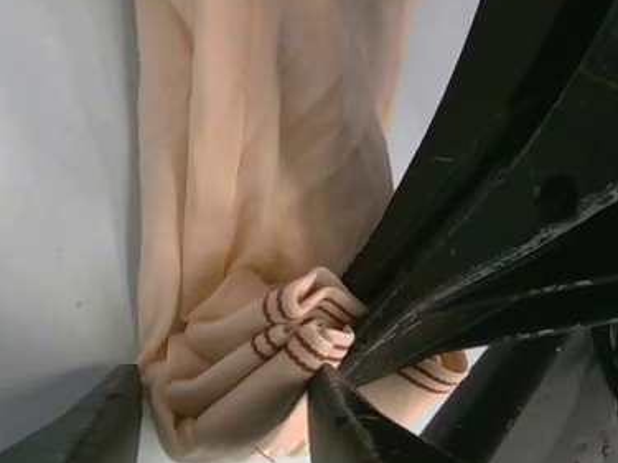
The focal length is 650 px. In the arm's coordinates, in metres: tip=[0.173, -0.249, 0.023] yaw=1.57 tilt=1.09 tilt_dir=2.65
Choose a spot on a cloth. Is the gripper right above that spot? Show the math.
Cloth: pixel (274, 5)
Spot straight below the gripper: (221, 379)
Offset right in the image: about 0.011 m
Offset up in the image: about 0.089 m
Image right, in the arm's axes = (cos(yaw), sin(yaw)) = (cos(1.57), sin(1.57)) = (0.001, 1.000)
Image up, in the arm's axes = (-sin(yaw), cos(yaw)) = (-1.000, 0.001)
Move = offset right * image right + offset up * image up = 0.011 * (0.001, 1.000) + 0.089 * (-1.000, 0.001) = (-0.089, 0.011) m
New position = tip + move = (0.173, -0.249) + (-0.089, 0.011) = (0.084, -0.238) m
Length of the move = sqrt((-0.089)^2 + 0.011^2) = 0.090 m
Lined up (within 0.02 m)? 0.090 >= 0.02, so no
